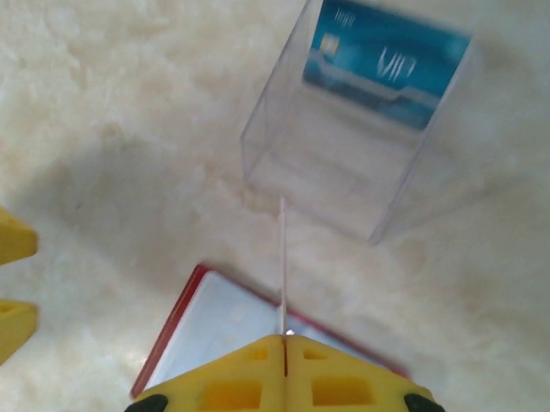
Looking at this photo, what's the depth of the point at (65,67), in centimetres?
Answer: 33.4 cm
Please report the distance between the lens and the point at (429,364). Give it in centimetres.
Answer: 22.7 cm
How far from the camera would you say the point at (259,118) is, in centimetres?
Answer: 28.8 cm
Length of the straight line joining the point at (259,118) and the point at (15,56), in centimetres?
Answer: 24.6 cm
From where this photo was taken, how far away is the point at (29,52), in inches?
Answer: 13.6 in
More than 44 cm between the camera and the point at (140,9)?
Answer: Nope
